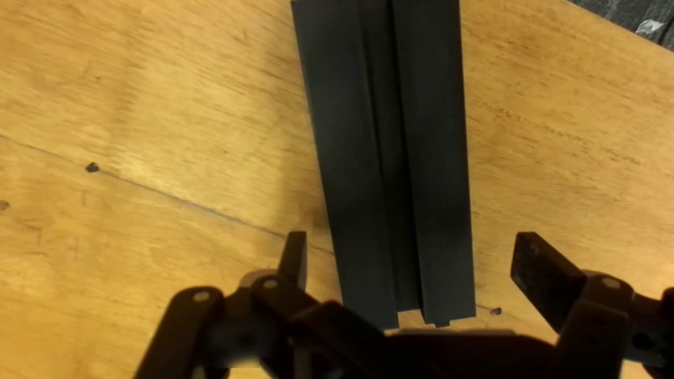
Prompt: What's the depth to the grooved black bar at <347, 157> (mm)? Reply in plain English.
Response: The grooved black bar at <347, 157> lies at roughly 166 millimeters from the camera.

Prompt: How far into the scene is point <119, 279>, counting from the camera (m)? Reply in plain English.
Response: From the lens, point <119, 279> is about 0.193 meters away.

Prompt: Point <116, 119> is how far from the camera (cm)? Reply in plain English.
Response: Looking through the camera, point <116, 119> is about 17.0 centimeters away.

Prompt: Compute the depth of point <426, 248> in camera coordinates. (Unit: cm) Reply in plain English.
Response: Looking through the camera, point <426, 248> is about 17.9 centimeters away.

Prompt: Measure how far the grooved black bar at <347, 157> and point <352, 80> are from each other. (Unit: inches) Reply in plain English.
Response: The distance separating the grooved black bar at <347, 157> and point <352, 80> is roughly 1.3 inches.

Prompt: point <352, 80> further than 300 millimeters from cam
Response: No.

